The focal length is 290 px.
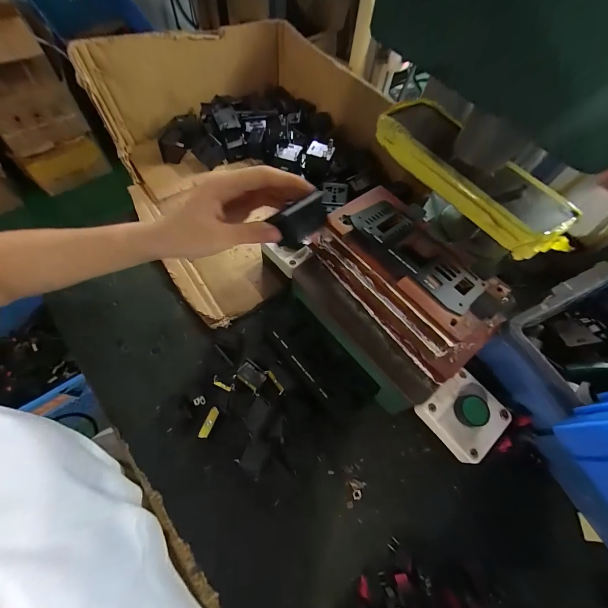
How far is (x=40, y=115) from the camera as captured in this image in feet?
3.350

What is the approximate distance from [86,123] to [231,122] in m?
1.034

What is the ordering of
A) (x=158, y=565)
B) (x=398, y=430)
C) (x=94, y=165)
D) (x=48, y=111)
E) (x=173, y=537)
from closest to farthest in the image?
(x=158, y=565) < (x=173, y=537) < (x=398, y=430) < (x=48, y=111) < (x=94, y=165)

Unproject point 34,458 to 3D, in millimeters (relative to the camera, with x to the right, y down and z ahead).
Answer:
(-170, 97, 184)

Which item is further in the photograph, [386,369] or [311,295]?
[311,295]

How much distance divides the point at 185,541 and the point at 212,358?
0.171 meters

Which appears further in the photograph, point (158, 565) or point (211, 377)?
point (211, 377)

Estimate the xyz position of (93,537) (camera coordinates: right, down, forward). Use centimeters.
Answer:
(-13.6, 15.1, 18.8)

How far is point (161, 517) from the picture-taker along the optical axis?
27.5cm

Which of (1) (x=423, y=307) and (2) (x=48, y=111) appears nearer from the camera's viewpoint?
(1) (x=423, y=307)

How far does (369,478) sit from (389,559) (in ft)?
0.214

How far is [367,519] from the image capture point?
11.27 inches

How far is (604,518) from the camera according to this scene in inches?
10.96

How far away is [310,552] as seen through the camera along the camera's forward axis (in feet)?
0.883

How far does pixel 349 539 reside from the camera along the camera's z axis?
0.277 m

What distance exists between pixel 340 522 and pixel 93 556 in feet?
0.670

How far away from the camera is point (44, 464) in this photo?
0.186 m

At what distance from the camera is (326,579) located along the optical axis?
25.9 cm

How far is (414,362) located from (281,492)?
18.5 cm

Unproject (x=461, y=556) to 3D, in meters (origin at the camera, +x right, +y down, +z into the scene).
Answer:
(0.147, 0.236, 0.271)

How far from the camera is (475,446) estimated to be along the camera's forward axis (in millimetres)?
273

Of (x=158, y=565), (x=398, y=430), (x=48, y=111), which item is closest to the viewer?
(x=158, y=565)

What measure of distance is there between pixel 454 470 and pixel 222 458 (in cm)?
24.9
